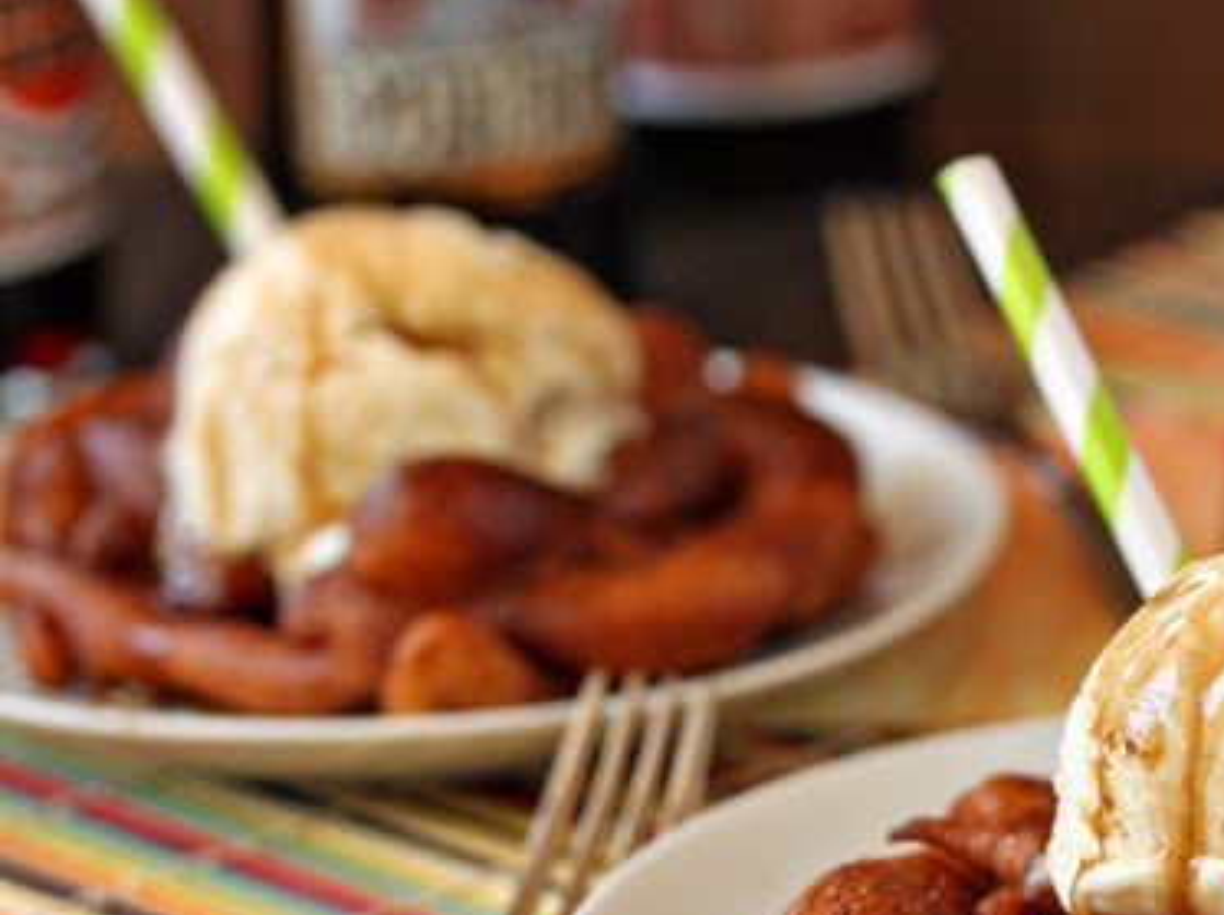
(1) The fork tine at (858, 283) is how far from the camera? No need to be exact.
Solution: 844 millimeters.
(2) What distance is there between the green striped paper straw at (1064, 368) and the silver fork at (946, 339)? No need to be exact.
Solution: 313 millimeters.
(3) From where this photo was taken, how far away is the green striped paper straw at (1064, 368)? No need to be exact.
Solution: 515 millimeters.
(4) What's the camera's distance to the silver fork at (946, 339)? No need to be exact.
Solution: 827 millimeters.
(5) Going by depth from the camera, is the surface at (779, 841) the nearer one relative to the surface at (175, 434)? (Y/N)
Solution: Y.
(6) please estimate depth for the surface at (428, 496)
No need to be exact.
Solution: 622 millimeters.
